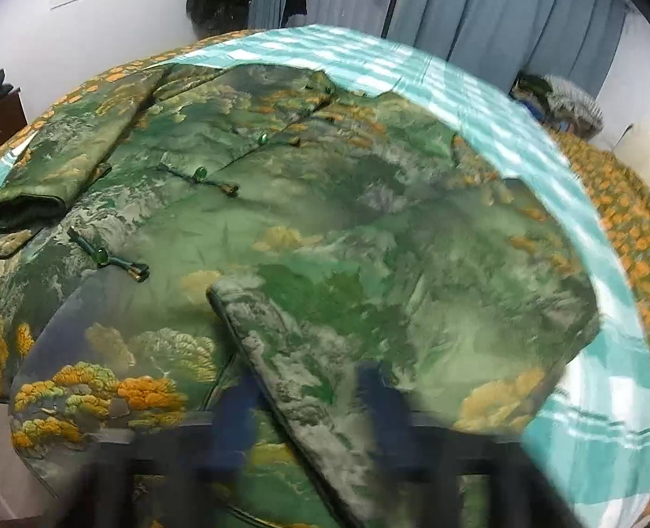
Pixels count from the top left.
> I'd like the distance from the camera to the jacket at x=316, y=200. In mm, please. Answer in a sentence.
The depth at the jacket at x=316, y=200 is 206 millimeters.
> Give the depth of point x=273, y=193 relative to the camera. In mm, please. Answer in a sentence.
The camera sees point x=273, y=193 at a depth of 196 millimeters.
> Along the viewing direction, how far away is point x=450, y=187? In mm, please. Answer in a sentence.
Point x=450, y=187 sits 264 millimeters from the camera.
> Please report the distance between the lens and point x=181, y=223. In mm, please. Answer in a sentence.
Point x=181, y=223 has a depth from the camera of 158 millimeters.
